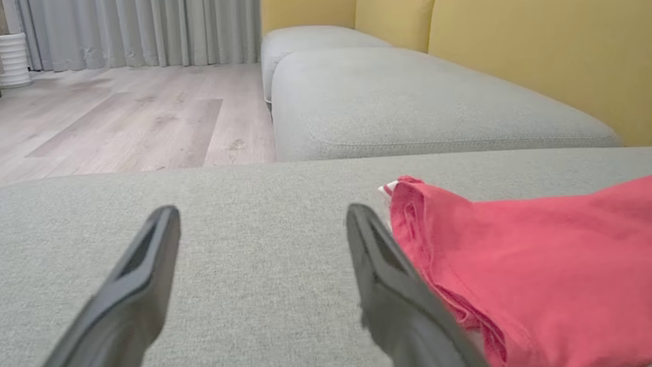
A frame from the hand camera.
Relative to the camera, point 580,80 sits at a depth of 36.7 in.
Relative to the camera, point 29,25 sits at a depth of 126.9 in.
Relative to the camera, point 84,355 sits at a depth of 2.3 in.
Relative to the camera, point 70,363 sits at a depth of 2.2 in.
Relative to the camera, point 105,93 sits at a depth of 98.7 in.
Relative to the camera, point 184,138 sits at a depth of 68.6 in.
